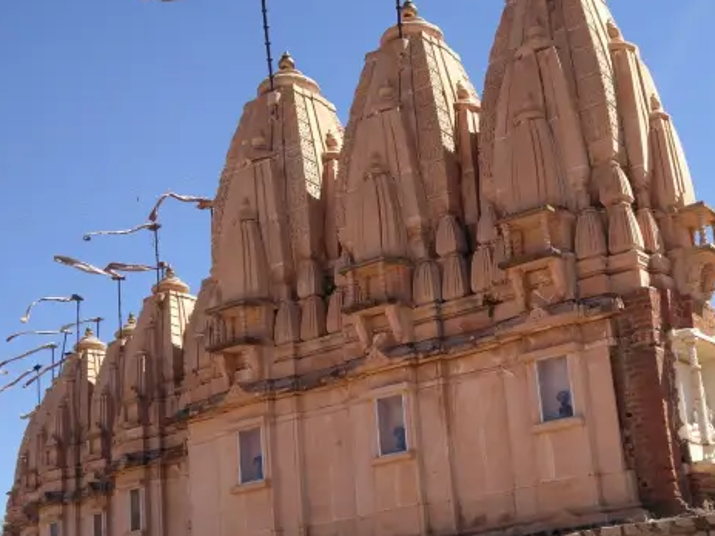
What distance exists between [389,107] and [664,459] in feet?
28.1

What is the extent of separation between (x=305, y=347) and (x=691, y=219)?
7.71 m

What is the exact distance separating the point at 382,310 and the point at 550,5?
6005 mm

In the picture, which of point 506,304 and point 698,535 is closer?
point 698,535

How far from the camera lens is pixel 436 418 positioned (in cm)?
1964

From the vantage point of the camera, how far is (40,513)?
3406 centimetres

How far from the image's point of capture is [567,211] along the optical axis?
61.6 ft

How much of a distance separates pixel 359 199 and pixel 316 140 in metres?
3.89

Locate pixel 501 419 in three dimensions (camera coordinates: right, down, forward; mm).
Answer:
(2325, 2453, 18853)

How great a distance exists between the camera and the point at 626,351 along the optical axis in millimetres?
17584

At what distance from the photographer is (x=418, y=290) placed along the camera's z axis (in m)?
20.4

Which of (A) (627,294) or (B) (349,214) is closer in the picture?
(A) (627,294)

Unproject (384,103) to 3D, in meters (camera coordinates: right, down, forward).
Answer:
(0.51, -3.02, 21.94)

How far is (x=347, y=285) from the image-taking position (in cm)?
2124

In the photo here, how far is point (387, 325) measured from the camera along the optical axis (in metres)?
20.5

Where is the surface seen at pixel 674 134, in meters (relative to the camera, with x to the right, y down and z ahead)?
(5.30, -2.25, 19.47)

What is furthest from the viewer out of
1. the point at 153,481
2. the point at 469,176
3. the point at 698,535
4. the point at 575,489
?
the point at 153,481

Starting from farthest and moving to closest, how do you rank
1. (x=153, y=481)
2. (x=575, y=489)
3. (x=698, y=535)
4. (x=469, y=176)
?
(x=153, y=481), (x=469, y=176), (x=575, y=489), (x=698, y=535)

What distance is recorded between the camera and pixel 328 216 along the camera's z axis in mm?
24054

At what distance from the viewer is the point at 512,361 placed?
18.8 meters

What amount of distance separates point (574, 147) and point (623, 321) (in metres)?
3.13

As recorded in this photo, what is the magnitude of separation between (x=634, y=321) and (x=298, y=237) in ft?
26.7

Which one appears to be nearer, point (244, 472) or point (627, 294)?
point (627, 294)
